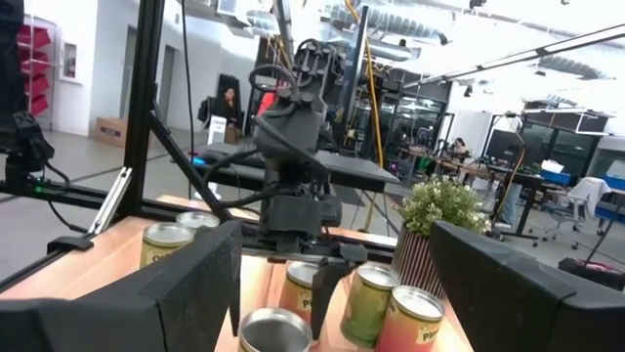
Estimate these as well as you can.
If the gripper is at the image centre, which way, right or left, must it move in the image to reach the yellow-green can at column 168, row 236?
Left
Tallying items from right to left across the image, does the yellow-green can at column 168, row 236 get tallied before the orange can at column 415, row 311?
No
